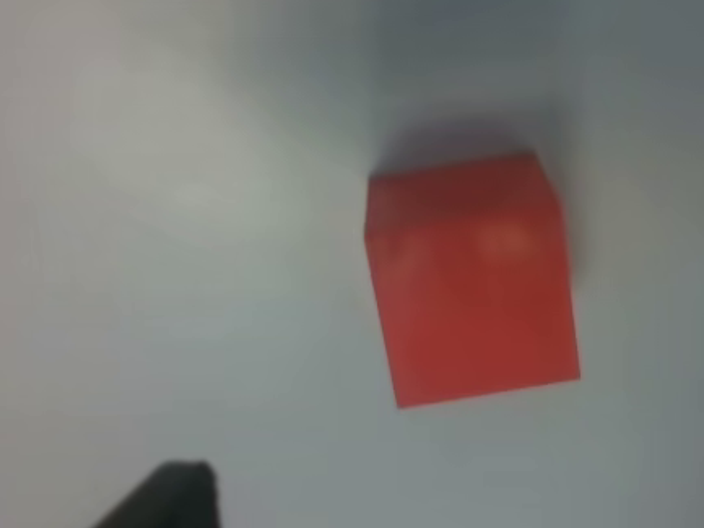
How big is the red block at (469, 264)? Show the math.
Actual span ~ 5.3 cm
Endpoints: (454, 164), (490, 392)
Apparent span = sqrt((490 - 454)**2 + (392 - 164)**2) = 231 px
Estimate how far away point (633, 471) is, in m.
0.260
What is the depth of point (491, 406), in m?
0.251
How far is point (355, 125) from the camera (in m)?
0.224
